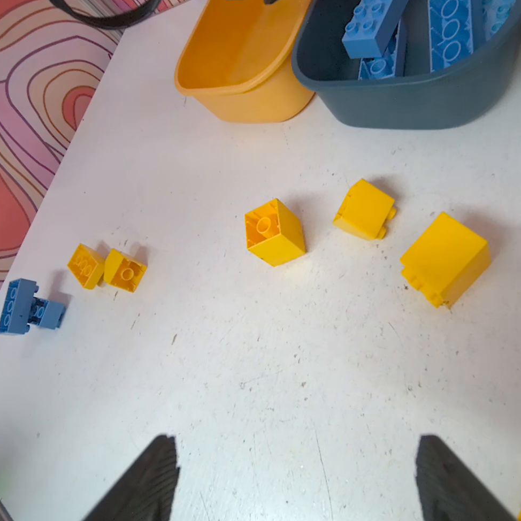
Query: Looking at this image, which object is farther from the gripper's fingertips: the blue brick at [370, 29] or the yellow-orange plastic tub at [234, 69]?
Result: The yellow-orange plastic tub.
Query: Would a robot that picked up the yellow brick at [366, 209] and carried it to the yellow-orange plastic tub at [234, 69] need to move it farther from the camera or closer to the camera?
Result: Farther.
Query: If the gripper wants to line up with the yellow brick at [366, 209], which way should it move laterally?
Result: Right.
